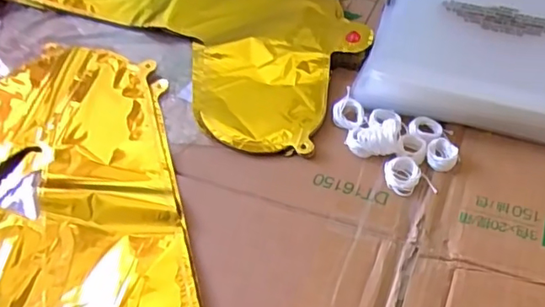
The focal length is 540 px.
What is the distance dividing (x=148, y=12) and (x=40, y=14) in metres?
0.124

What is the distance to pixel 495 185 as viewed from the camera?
424 mm

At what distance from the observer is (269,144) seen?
0.475m

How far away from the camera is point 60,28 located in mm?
632

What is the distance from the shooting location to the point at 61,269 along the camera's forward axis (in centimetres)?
41.5

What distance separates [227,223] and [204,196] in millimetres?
36

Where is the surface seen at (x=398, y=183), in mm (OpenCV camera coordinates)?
(104, 25, 435)

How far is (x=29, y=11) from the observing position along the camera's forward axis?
0.658m

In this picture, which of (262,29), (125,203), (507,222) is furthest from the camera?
(262,29)

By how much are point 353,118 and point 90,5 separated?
0.340 meters

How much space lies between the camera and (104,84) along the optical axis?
55.4 centimetres

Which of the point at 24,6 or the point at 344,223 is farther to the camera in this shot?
the point at 24,6

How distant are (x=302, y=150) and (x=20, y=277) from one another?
0.784 feet

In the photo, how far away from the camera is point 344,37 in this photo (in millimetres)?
540

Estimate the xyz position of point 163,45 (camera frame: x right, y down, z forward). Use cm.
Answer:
(-10.8, -10.7, 59.0)

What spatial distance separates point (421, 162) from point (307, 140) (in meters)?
0.100

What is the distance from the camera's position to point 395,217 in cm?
41.7

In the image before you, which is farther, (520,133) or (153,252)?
(520,133)

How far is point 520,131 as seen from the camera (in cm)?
45.6

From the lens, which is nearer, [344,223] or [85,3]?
[344,223]

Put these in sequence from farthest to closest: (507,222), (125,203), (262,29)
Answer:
(262,29), (125,203), (507,222)

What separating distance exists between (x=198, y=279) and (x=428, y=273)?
6.70 inches

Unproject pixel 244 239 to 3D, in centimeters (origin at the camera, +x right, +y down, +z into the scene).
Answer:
(-2.0, 6.8, 41.9)
